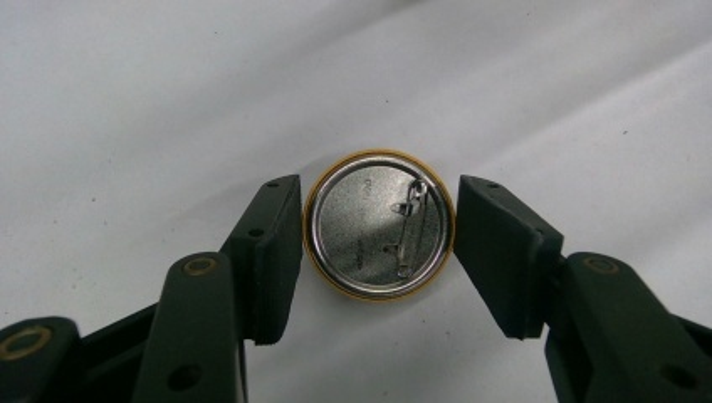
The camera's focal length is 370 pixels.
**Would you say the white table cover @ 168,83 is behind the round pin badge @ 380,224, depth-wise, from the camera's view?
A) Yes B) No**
A) Yes

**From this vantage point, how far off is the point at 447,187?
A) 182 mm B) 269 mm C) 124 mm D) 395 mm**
C) 124 mm

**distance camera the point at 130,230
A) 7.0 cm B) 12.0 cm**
B) 12.0 cm

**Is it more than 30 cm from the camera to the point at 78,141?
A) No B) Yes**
A) No

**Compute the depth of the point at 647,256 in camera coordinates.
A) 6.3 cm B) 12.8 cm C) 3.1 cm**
B) 12.8 cm

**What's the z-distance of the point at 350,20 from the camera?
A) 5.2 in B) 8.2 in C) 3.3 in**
A) 5.2 in

